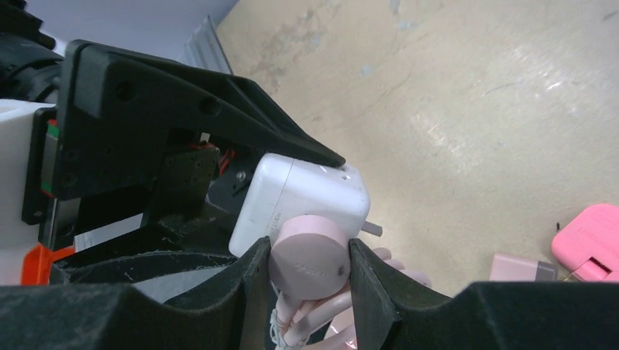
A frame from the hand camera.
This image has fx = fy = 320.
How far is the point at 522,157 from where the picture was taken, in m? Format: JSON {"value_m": 0.287}
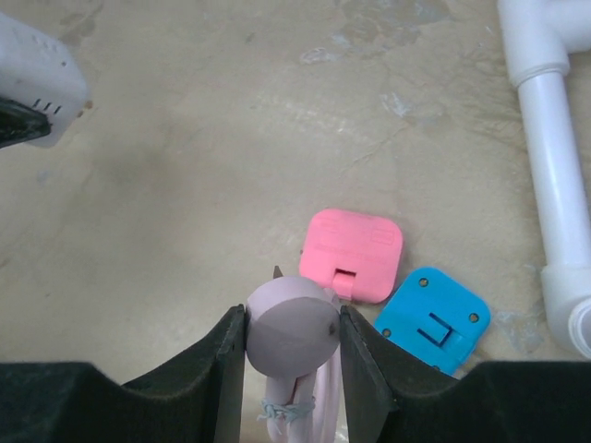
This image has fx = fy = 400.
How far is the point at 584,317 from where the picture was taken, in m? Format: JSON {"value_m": 0.194}
